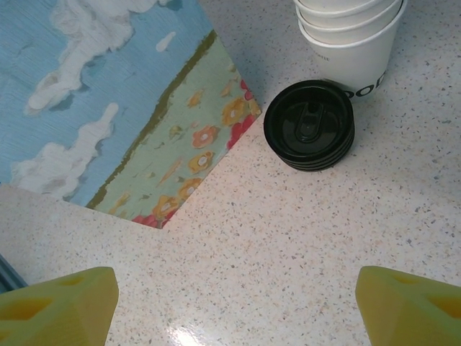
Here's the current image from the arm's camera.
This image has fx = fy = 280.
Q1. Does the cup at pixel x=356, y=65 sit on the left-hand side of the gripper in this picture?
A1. nope

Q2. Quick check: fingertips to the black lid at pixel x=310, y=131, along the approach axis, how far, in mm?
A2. 220 millimetres or so.

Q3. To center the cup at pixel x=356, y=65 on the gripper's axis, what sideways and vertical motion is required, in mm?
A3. Move the gripper 113 millimetres right and 50 millimetres up.

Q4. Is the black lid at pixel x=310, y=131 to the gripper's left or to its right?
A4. I'd say right.

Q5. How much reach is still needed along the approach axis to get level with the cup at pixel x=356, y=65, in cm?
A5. Still 20.9 centimetres.

